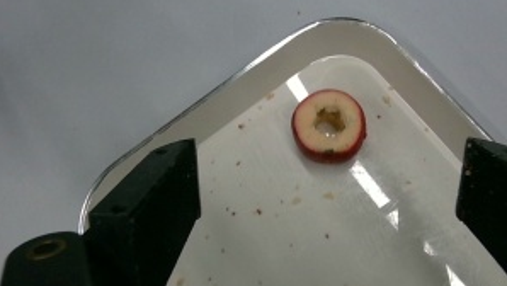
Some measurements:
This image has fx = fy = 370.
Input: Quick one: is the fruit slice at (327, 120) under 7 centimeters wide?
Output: yes
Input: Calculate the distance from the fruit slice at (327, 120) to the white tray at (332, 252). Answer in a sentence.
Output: The Euclidean distance from the fruit slice at (327, 120) to the white tray at (332, 252) measures 5.2 centimeters.
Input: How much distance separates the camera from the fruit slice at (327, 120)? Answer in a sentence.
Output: The camera is separated from the fruit slice at (327, 120) by 14.7 centimeters.
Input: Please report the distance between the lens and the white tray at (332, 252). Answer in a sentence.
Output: The estimated depth of the white tray at (332, 252) from the camera is 14.5 centimeters.
